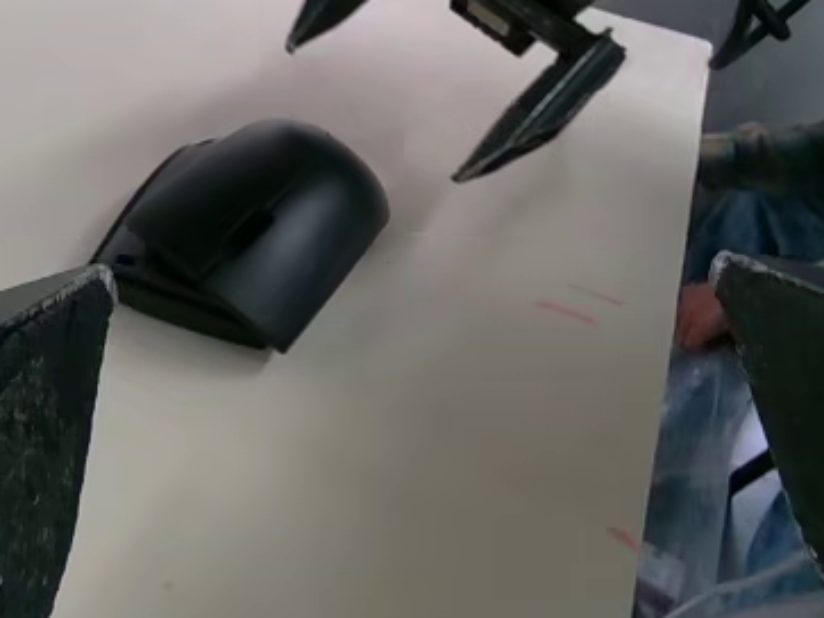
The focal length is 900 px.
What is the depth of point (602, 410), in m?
0.251
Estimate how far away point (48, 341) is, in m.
0.082
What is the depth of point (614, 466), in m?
0.230
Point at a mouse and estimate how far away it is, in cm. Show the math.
Location: (248, 228)
Edges: (161, 167), (327, 297)
Apparent size = sqrt((327 - 161)^2 + (297 - 167)^2) = 211 px
True size: about 6.3 cm
Depth = focal length * true size / apparent size = 900 * 6.3 / 211 = 26.9 cm
